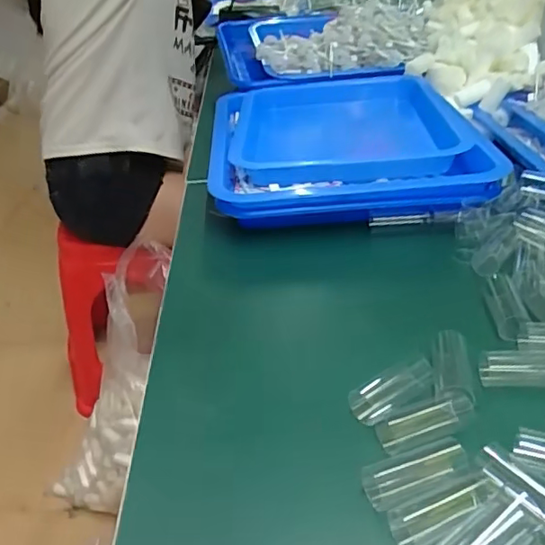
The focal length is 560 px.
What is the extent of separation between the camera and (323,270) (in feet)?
1.50

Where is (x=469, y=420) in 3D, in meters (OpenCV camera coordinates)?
(0.110, 0.082, 0.314)

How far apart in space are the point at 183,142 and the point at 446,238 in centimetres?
69.8

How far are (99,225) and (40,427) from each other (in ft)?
2.02

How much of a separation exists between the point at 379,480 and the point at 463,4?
2.751 feet

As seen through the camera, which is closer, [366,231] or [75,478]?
[366,231]

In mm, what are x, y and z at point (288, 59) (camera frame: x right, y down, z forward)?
(22, -297, 787)

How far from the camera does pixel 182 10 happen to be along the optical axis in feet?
3.38

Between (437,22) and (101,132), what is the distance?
0.62m

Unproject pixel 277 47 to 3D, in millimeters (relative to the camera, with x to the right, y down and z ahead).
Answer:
(7, -317, 794)

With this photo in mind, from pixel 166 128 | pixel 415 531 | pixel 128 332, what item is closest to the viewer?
pixel 415 531

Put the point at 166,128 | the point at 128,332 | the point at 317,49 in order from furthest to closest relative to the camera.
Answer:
the point at 166,128 > the point at 128,332 > the point at 317,49

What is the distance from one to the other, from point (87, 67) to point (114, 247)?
13.19 inches

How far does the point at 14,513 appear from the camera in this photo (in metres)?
1.10

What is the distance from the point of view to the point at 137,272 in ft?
3.96

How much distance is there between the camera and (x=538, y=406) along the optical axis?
319 millimetres

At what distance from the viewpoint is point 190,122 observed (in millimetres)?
1166

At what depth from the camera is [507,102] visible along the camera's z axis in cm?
65.8

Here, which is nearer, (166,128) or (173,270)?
(173,270)

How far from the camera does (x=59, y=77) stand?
1.08 metres

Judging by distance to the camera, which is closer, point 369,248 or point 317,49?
point 369,248

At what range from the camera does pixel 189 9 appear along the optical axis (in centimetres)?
104.2

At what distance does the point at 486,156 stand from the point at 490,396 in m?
0.25
